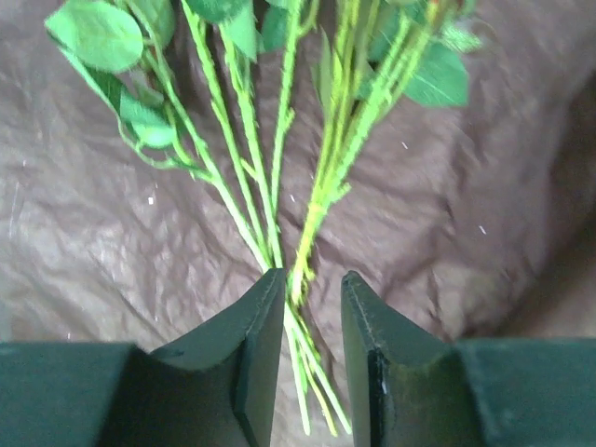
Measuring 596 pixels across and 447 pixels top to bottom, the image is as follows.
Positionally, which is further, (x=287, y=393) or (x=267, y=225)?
(x=287, y=393)

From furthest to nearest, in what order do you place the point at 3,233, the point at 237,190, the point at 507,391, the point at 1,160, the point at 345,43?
the point at 3,233, the point at 1,160, the point at 237,190, the point at 345,43, the point at 507,391

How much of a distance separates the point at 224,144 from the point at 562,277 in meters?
0.205

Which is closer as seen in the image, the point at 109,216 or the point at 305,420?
the point at 109,216

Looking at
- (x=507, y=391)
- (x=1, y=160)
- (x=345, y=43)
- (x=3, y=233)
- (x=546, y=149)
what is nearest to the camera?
(x=507, y=391)

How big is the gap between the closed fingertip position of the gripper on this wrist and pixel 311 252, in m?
0.119

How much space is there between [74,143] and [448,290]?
0.849 ft

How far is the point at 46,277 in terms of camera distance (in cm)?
31.8

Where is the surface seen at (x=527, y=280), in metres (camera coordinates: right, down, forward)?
(0.130, 0.032, 0.220)

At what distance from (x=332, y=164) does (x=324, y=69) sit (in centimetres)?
5.2

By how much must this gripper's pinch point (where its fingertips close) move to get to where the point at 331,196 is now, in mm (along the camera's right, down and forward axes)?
(16, -37, 96)

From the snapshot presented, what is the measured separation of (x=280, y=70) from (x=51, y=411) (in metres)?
0.224

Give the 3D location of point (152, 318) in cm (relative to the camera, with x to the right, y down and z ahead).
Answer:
(-11.2, 7.3, 31.7)

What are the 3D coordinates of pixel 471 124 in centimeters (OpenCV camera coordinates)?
(9.9, -5.7, 22.5)

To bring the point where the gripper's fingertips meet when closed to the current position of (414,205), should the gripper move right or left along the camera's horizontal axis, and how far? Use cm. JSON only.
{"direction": "right", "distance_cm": 6.8}

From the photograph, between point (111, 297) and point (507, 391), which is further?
point (111, 297)

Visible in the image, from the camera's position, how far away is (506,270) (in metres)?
0.228

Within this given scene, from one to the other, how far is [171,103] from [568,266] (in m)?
0.223

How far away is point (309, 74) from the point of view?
230mm

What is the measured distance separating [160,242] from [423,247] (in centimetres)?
18.0

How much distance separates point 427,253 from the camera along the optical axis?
0.248m

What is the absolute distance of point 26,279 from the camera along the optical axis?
32.2 centimetres

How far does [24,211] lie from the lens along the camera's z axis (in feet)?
0.978

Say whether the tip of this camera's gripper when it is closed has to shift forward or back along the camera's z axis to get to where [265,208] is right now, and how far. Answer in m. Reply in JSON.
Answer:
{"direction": "forward", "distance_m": 0.105}

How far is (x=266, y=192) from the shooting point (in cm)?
25.0

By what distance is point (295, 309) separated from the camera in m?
0.281

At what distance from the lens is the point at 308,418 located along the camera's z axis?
32.7 centimetres
